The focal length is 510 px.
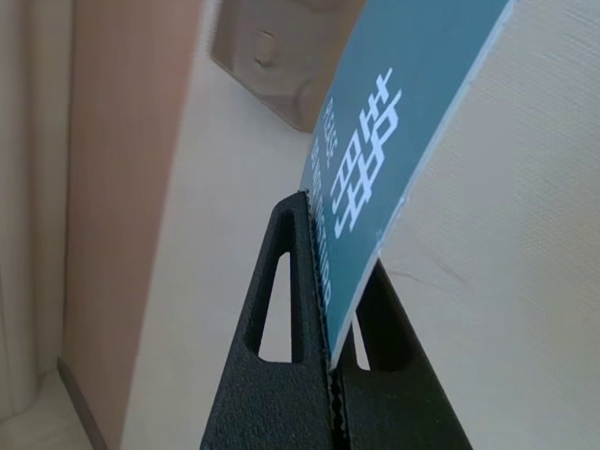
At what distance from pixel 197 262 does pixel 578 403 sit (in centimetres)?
22.9

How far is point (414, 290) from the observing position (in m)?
0.207

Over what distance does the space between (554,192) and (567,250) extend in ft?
0.059

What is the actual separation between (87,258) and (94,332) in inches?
4.98

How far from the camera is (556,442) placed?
0.179 m

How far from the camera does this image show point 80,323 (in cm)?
78.2

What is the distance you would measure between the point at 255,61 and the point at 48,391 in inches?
34.40

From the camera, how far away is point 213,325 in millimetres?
340

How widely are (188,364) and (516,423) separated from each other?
255 mm

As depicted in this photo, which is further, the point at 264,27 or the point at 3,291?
the point at 3,291

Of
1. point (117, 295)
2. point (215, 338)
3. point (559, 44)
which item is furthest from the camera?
point (117, 295)

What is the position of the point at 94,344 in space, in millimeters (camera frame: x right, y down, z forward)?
(-318, 185, 757)

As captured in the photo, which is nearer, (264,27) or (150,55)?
(264,27)

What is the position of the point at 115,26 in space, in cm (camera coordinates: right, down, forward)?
(-17.7, -19.0, 47.8)

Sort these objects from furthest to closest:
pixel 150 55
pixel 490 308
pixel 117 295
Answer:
pixel 117 295 → pixel 150 55 → pixel 490 308

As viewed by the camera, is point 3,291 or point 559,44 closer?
point 559,44

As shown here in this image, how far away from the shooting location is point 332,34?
0.179m

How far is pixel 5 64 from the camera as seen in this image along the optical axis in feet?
1.621

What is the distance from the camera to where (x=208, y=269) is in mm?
323

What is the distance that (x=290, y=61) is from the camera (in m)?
0.196

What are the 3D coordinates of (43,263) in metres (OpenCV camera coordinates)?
(-0.376, 0.056, 0.717)

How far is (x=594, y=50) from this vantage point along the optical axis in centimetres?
14.2

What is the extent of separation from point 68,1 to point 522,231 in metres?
0.535
